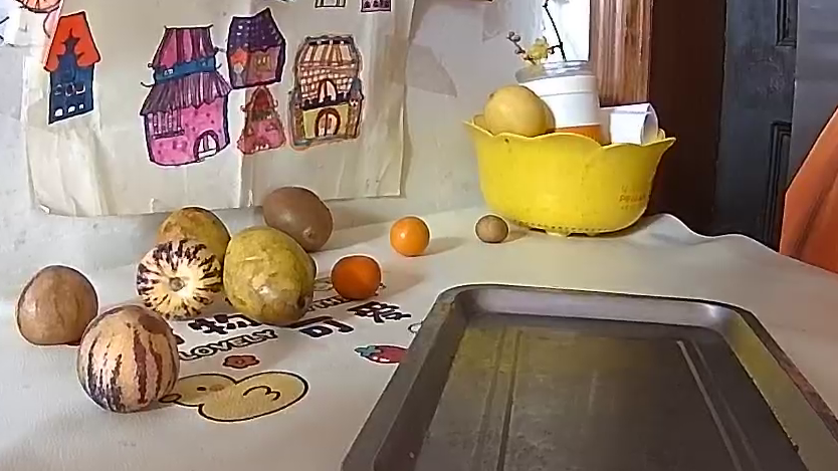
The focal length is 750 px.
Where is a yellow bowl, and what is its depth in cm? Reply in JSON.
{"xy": [566, 183], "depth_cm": 66.4}
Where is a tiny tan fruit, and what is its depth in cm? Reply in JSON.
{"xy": [181, 278], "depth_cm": 44.0}
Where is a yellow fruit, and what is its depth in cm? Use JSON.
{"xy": [515, 110], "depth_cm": 65.1}
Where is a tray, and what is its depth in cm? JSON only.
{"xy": [533, 410], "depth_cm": 34.8}
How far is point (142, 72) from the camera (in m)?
0.538
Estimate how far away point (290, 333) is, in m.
0.443
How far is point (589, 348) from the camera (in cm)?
42.6
